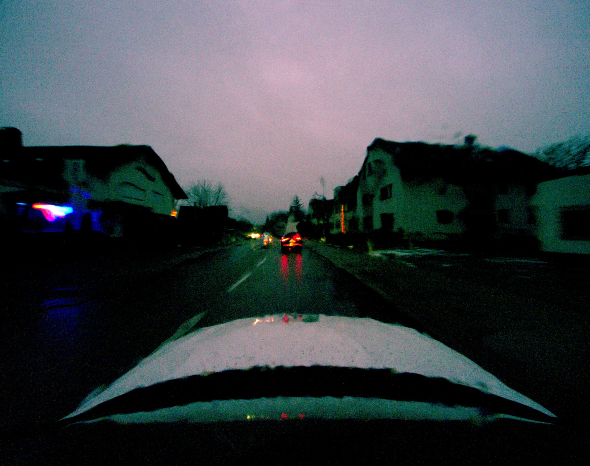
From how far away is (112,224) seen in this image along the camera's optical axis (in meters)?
19.8

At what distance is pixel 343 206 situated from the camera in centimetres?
3611

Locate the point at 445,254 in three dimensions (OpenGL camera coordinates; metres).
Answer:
(8.13, -1.26, -12.29)

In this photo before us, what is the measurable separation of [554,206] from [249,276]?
47.1 feet

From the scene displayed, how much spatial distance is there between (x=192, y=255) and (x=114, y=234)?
10143 millimetres

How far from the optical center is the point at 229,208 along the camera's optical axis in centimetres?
3956

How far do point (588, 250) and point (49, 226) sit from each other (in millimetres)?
30362

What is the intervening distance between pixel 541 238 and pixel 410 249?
5.88 meters

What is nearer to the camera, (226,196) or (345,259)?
(345,259)

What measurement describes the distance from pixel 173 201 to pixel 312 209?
116 feet

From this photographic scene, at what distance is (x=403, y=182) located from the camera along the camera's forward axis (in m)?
19.3

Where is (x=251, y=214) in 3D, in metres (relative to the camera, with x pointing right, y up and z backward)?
(-5.06, 1.87, -23.46)

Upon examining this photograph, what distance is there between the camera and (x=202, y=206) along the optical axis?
1495 inches

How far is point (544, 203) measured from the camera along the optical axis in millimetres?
10809

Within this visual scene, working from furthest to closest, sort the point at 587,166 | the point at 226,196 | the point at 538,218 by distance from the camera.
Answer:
the point at 226,196, the point at 538,218, the point at 587,166

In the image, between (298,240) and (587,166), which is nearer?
(587,166)

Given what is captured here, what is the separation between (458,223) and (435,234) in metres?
2.51

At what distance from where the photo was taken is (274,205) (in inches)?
934

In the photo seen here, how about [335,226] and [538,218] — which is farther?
[335,226]

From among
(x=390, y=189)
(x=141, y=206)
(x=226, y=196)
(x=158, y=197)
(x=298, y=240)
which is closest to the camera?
(x=298, y=240)

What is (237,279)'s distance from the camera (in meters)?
7.22

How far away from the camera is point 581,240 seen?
9571 millimetres

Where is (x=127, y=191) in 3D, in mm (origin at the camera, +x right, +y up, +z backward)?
(-17110, 3909, -22016)
